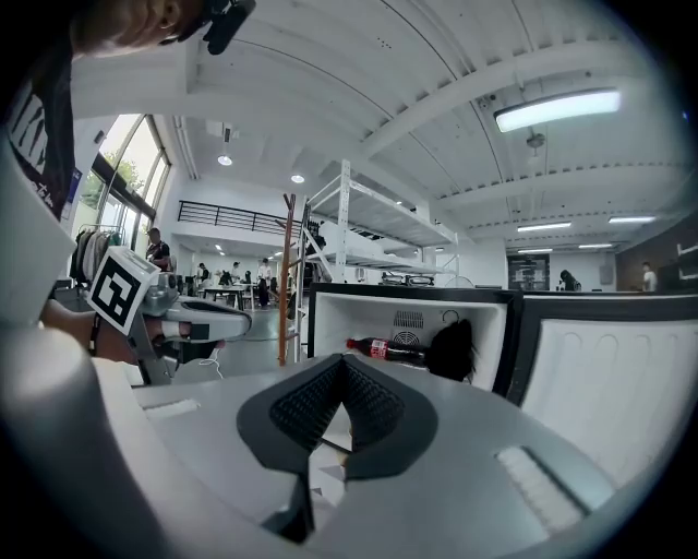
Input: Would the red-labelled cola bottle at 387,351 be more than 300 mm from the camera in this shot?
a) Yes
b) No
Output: a
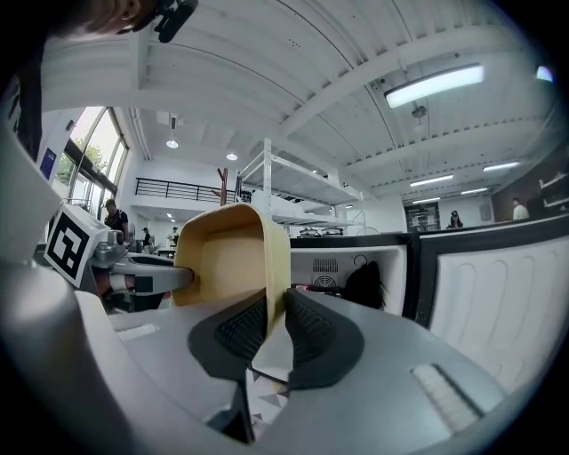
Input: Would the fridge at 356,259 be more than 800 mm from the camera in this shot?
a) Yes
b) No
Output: b
